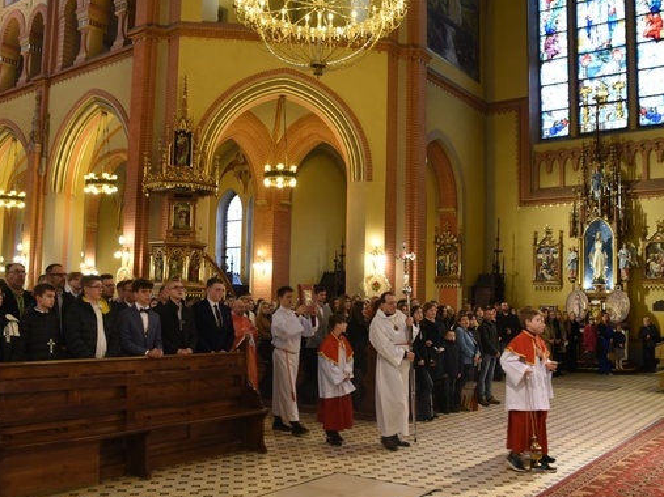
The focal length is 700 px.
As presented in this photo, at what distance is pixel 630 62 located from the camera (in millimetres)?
19533

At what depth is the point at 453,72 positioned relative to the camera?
777 inches

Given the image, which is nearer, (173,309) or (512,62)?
(173,309)

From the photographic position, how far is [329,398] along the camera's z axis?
8.02 meters

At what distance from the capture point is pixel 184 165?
14.8 meters

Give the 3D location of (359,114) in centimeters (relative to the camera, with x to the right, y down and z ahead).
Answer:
(63, -306, 1586)

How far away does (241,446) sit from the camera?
7593mm

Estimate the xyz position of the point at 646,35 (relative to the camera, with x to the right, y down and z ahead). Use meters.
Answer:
(8.84, -5.98, 19.39)

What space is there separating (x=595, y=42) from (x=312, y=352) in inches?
586

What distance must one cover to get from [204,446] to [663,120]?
16.7m

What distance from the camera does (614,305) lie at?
18.3 metres

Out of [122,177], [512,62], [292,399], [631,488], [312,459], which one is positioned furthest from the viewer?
[122,177]

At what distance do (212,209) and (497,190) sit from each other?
28.6ft

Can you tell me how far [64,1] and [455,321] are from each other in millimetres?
14804

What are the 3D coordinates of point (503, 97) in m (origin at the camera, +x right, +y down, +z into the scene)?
(5.35, -4.71, 21.59)

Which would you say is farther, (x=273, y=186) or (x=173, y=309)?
(x=273, y=186)

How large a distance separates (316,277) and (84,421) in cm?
1521

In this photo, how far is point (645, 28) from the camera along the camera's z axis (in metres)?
19.5

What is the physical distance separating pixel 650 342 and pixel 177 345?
1392cm

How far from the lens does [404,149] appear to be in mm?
16041

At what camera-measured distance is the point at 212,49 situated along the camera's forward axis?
1570 cm

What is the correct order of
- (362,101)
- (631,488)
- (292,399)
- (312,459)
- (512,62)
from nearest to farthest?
(631,488)
(312,459)
(292,399)
(362,101)
(512,62)

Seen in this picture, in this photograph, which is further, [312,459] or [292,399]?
[292,399]
